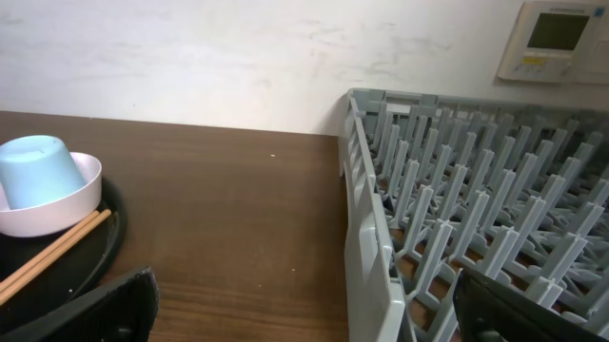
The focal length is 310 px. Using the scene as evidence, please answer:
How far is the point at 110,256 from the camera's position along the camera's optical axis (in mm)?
319

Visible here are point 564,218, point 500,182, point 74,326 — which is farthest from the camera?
point 564,218

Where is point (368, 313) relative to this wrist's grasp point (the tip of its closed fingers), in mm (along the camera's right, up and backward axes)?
(47, -66, -120)

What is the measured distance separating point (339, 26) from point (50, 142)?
44.8 cm

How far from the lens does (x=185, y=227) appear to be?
0.367 meters

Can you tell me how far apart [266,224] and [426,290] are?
0.628 feet

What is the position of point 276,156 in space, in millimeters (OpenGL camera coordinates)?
(-44, 24, -540)

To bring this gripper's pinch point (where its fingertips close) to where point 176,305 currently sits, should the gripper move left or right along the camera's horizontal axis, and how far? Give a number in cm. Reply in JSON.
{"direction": "left", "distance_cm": 11.3}

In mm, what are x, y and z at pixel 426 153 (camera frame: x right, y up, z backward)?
(208, 27, -512)

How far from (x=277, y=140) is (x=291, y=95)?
9.0 centimetres

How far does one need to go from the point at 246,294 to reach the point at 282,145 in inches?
12.84

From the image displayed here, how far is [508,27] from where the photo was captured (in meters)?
0.528

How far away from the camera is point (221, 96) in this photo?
59.6 centimetres

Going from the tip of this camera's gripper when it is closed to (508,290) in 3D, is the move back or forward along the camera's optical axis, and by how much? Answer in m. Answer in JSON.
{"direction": "back", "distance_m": 0.019}

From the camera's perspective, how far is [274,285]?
0.997ft

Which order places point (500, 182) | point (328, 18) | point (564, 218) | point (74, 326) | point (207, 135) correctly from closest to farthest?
1. point (74, 326)
2. point (500, 182)
3. point (564, 218)
4. point (328, 18)
5. point (207, 135)

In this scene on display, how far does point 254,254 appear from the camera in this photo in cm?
33.8

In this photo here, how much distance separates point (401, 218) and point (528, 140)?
1.126 feet

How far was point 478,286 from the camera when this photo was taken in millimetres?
83

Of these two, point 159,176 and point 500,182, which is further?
point 159,176

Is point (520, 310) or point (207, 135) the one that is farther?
point (207, 135)

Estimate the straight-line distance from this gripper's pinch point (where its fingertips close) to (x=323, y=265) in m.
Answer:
0.248

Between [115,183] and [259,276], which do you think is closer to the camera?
[259,276]

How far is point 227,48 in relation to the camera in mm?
554

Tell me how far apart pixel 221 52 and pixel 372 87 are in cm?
28.6

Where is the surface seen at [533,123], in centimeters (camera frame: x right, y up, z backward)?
(41.8, 8.4, -55.2)

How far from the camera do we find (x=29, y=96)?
1.989 ft
